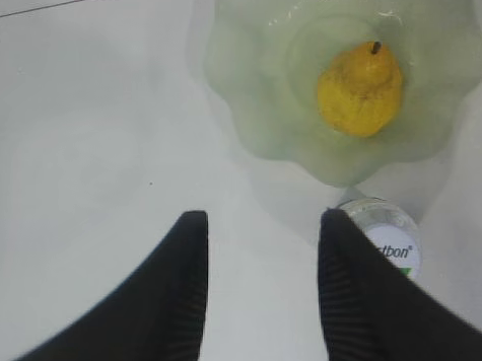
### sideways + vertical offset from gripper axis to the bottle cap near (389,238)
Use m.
0.063 metres right, 0.069 metres down

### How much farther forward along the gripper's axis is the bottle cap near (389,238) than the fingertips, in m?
about 0.103 metres

